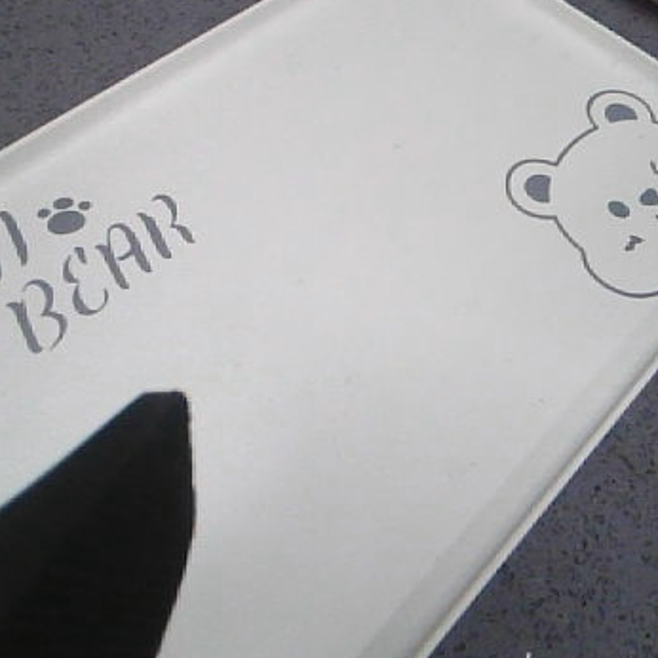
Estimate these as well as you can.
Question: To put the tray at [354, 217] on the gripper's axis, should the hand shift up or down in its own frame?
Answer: down

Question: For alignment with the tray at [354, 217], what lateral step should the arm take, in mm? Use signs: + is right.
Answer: -36

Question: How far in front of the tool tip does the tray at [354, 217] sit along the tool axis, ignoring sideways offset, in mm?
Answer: 287

